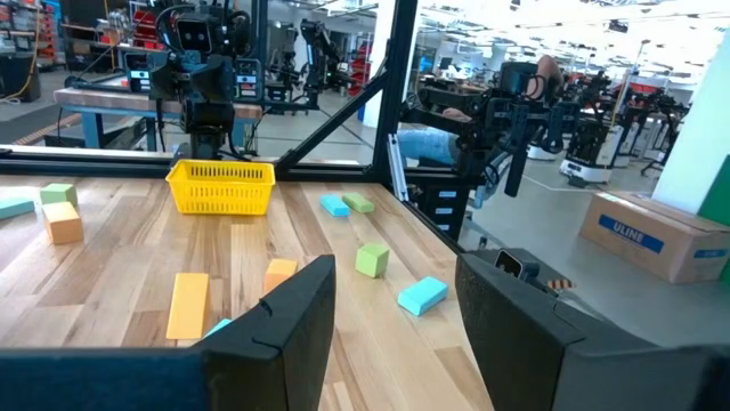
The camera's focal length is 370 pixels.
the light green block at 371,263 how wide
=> 1.5 inches.
